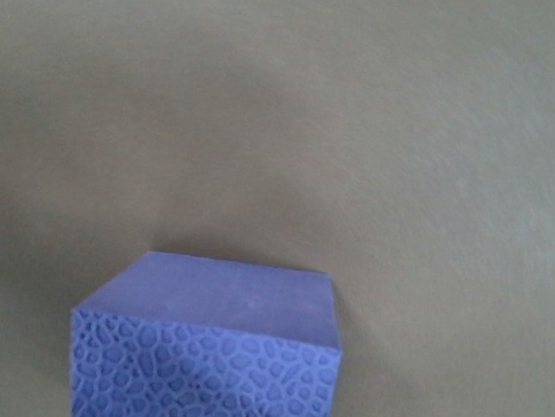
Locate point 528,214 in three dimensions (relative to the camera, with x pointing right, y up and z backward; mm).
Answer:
(76, -2, -164)

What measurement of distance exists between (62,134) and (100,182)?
20 millimetres

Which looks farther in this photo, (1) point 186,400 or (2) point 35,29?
(2) point 35,29

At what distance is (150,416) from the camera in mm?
112

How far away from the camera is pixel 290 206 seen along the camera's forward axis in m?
0.168

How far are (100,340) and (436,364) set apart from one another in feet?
0.367

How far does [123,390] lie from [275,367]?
0.034 meters

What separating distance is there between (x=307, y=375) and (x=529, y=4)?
0.402 feet

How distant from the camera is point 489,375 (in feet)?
0.563

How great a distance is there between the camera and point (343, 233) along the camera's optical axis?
0.168 metres

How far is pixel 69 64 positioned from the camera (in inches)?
6.51

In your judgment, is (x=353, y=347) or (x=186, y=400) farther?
(x=353, y=347)

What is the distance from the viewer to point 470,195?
0.540 feet

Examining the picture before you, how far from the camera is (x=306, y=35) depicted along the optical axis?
0.161 metres

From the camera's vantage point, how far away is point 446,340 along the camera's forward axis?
0.171 meters

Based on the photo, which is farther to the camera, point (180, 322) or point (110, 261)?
point (110, 261)

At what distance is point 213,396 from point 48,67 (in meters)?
0.119

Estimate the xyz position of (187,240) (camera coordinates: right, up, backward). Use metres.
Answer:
(-0.030, -0.011, -0.171)

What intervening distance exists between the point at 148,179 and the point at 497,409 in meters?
0.137

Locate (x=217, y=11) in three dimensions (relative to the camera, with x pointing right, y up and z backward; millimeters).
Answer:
(-18, 59, -161)

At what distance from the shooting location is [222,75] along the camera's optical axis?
16.3 cm
